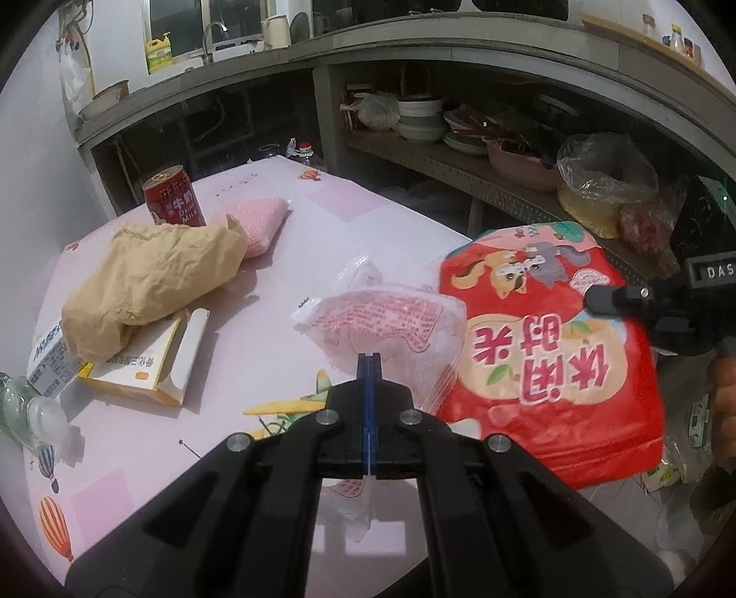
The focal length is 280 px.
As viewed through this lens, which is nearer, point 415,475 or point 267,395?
point 415,475

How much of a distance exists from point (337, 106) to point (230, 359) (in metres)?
1.059

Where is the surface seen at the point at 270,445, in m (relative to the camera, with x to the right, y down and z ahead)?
(-0.030, 0.045, 0.071)

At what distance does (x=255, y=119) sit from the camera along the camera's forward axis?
118.1cm

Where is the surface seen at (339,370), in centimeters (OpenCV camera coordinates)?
(-1.9, 4.9, 17.3)

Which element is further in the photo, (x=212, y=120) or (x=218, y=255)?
(x=212, y=120)

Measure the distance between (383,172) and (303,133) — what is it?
0.580 m

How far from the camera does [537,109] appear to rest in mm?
630

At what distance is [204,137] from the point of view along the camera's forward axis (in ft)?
3.569

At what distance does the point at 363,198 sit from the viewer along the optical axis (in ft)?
1.101

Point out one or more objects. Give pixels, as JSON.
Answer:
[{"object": "red snack bag", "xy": [552, 350]}, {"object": "clear wrapper", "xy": [390, 322]}]

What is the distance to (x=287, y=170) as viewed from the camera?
0.429 meters

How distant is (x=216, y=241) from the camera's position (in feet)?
0.595

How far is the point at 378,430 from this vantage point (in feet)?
0.260

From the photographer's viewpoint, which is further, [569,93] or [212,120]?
[212,120]

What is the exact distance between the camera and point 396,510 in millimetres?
113

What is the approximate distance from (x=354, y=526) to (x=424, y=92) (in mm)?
1416

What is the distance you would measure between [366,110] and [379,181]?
403mm
